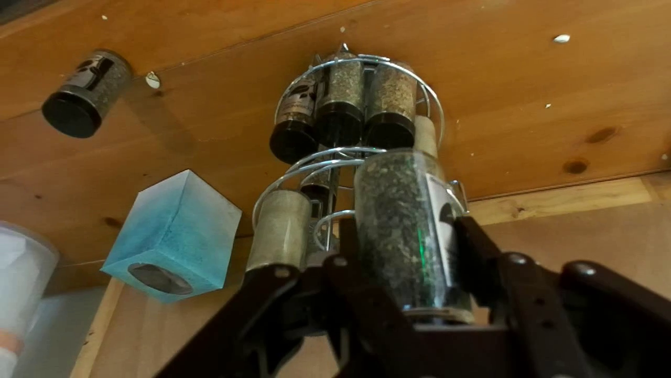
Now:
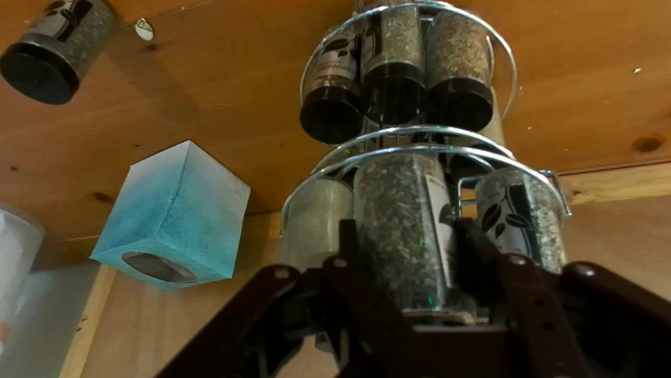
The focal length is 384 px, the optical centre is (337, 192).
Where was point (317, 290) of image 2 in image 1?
on the gripper
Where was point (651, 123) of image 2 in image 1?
[572, 148]
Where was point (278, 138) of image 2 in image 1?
[263, 166]
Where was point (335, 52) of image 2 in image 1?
[298, 95]
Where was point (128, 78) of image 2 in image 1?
[139, 118]
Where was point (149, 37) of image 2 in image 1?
[156, 85]
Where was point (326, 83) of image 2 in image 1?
[289, 118]
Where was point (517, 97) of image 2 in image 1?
[456, 128]
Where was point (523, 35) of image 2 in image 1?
[450, 80]
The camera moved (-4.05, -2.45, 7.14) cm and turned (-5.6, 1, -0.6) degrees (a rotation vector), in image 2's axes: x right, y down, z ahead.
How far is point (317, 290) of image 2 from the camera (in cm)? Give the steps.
Same point in image 1: it moves with the camera, so can't triangulate
Estimated depth ≈ 11.9 cm
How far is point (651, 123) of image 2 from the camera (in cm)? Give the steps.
Same point in image 1: (572, 148)
Lens distortion: small
With the camera's turn undone = (572, 148) rotated by (5.6, -1, 0.6) degrees = (567, 113)
Shift in x = 567 - 651 = -84 px
Pixels from centre = 567 - 337 = 230 px
Depth = (focal length * move right - pixels from centre * move ahead) / shift = (384 * (-4.05) - 230 * 7.14) / (-84) = (-1555.2 - 1642.2) / (-84) = -3197.4 / (-84) = 38.1 cm
